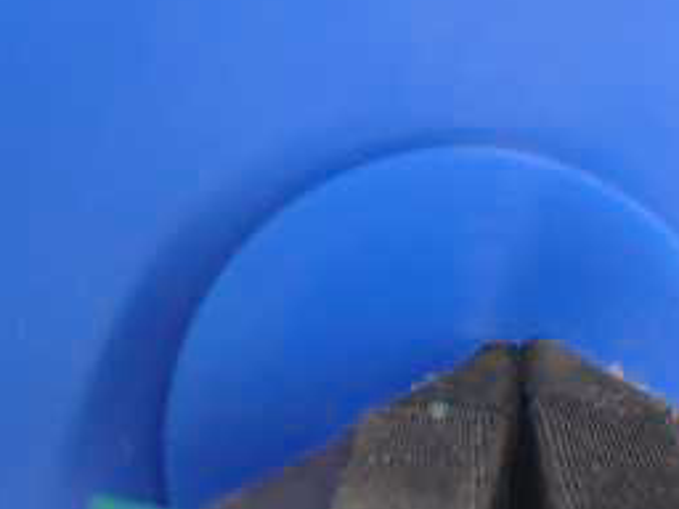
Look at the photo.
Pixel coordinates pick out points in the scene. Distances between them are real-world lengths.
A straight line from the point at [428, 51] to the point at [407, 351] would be three centimetres long.
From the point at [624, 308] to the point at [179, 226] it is four centimetres.
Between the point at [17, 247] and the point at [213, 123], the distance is two centimetres.
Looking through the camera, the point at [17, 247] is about sixteen centimetres away.
